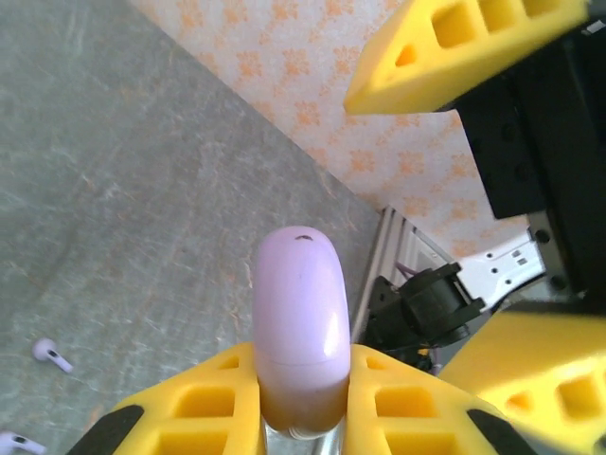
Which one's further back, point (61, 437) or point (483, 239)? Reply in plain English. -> My answer is point (483, 239).
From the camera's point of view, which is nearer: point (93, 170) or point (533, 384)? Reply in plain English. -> Point (533, 384) is nearer the lens.
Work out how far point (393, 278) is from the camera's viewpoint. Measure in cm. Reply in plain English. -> Estimated at 62.8 cm.
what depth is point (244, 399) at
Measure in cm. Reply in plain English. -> It's 6.4 cm away.
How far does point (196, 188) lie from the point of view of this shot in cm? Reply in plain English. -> 49.0 cm or so.
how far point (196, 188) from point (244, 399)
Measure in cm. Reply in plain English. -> About 45.1 cm, straight-line.
